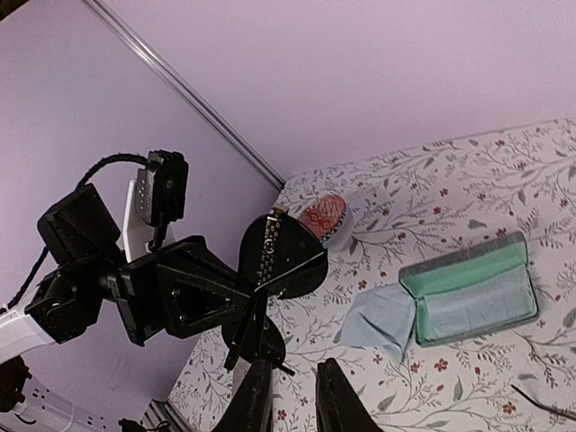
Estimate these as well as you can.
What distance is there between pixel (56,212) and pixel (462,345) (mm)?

456 mm

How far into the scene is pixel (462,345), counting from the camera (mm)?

311 mm

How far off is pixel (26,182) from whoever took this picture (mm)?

502 mm

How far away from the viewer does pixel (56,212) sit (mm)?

216 mm

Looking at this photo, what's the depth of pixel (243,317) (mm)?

199 mm

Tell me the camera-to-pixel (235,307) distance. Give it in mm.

200 mm

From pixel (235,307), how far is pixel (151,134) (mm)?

660 mm

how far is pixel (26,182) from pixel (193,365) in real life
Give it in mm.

570 mm

